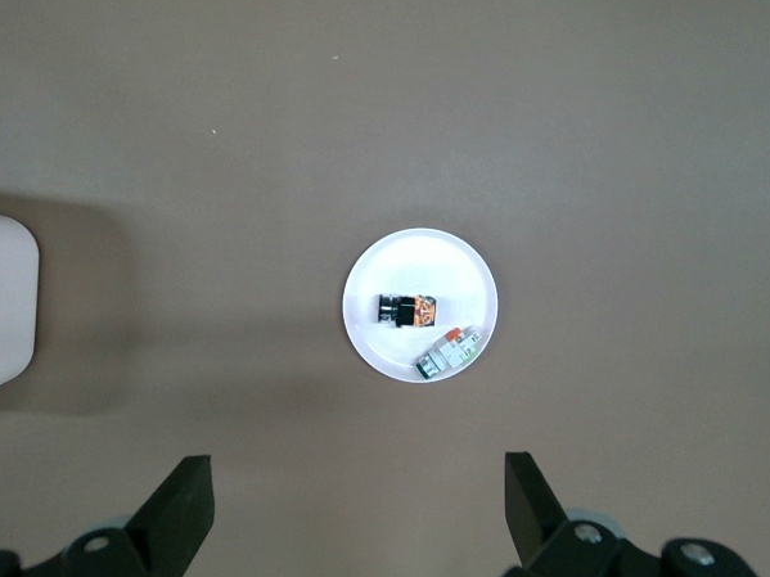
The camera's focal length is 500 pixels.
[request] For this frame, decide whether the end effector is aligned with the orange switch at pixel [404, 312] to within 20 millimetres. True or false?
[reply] false
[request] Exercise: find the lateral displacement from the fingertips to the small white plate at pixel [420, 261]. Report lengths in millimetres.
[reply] Roughly 51 millimetres right.
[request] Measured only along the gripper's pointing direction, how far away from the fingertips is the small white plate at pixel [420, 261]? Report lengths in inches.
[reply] 17.4 inches along the approach axis.
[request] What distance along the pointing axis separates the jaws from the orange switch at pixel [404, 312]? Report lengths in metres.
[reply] Something like 0.412 metres.
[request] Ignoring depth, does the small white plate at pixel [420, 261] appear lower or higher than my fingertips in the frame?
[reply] In the frame, the small white plate at pixel [420, 261] appears higher than the fingertips.
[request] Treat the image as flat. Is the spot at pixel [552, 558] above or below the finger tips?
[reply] In the image, the spot at pixel [552, 558] is below the finger tips.
